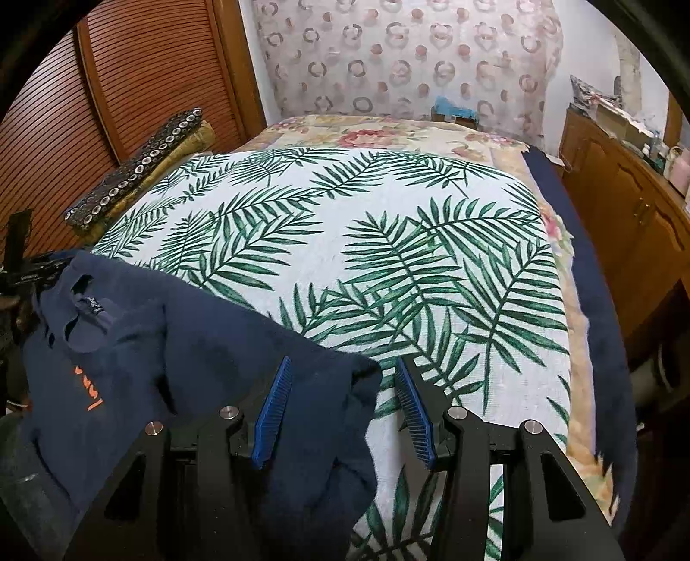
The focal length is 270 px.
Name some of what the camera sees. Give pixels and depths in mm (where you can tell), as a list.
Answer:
- wooden doors (142, 78)
- curtain (410, 56)
- white bed cover (388, 242): 183 mm

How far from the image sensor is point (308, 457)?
91 mm

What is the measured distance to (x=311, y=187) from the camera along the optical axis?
0.246 m

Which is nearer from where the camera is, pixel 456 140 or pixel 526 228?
pixel 526 228

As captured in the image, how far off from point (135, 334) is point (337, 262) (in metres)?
0.138

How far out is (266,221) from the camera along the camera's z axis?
21.9cm

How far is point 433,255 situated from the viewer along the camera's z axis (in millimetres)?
170

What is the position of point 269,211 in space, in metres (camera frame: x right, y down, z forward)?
(-0.064, -0.075, 0.228)

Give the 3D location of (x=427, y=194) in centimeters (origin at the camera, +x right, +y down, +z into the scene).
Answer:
(7.7, -9.0, 21.9)

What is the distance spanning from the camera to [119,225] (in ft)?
0.964

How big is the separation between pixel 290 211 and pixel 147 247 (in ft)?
0.558

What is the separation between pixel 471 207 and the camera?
203 millimetres

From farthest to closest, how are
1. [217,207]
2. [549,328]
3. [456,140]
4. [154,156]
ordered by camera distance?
[456,140] → [154,156] → [217,207] → [549,328]

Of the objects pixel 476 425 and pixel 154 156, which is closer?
pixel 476 425

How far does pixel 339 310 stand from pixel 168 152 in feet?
1.421

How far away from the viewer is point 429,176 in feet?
0.785

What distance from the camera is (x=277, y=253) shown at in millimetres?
192

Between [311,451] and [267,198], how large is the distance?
0.734 ft
